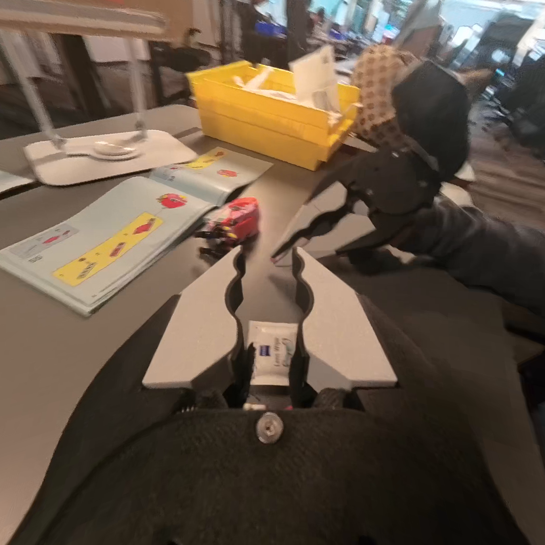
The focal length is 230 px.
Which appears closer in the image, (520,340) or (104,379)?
(104,379)

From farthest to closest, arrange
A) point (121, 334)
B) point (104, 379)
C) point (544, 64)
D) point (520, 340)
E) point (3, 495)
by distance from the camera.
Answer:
point (544, 64) > point (520, 340) > point (121, 334) > point (3, 495) > point (104, 379)

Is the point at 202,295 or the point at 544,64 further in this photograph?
the point at 544,64

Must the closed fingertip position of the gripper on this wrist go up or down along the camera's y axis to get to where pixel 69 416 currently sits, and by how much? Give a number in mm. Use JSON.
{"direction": "down", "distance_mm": 107}

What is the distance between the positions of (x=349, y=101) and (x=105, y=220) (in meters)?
0.536

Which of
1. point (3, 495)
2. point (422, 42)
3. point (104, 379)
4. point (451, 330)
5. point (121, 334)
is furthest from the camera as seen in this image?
point (422, 42)

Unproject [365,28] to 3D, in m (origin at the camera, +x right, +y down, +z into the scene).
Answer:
(1.634, -4.283, 4.019)

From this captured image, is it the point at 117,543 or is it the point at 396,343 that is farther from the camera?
the point at 396,343

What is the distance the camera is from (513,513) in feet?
0.466

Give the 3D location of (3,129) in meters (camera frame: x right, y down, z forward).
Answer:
(-2.182, -1.157, 1.855)

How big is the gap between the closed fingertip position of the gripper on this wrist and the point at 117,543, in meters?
0.132

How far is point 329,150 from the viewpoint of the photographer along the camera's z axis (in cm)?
41.2

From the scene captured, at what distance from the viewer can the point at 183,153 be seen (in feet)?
1.378

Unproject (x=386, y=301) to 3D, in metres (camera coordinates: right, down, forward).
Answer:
(0.122, 0.031, 0.245)

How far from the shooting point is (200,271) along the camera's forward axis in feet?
0.791

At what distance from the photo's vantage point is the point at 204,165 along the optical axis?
0.406 meters

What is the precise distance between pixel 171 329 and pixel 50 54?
5.009 m

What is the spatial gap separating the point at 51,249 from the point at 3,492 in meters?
0.196

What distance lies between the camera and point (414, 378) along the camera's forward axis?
0.064m

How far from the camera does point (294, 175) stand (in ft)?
1.388

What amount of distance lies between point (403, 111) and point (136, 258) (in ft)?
0.847

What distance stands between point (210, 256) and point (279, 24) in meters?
4.115

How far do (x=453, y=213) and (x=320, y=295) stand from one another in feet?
0.786

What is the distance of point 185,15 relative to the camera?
0.359 meters

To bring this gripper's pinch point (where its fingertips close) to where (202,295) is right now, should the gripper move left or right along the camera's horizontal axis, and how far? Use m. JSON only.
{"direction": "left", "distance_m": 0.029}

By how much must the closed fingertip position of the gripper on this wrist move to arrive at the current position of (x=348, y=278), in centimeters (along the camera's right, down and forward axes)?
(8.7, 2.2, 10.9)

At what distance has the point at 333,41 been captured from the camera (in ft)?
12.726
